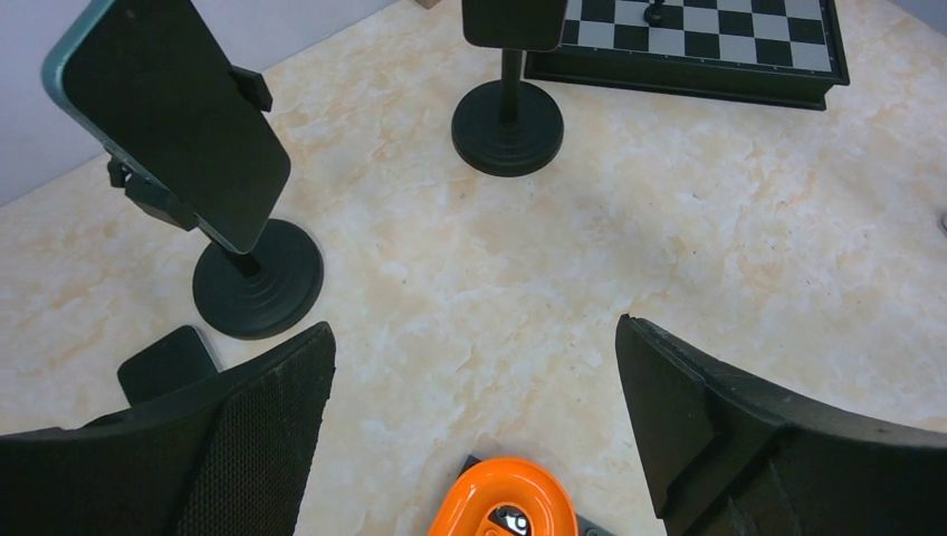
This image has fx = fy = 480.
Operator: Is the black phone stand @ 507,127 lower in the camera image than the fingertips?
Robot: no
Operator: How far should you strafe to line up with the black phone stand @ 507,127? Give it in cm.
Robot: 2.5 right
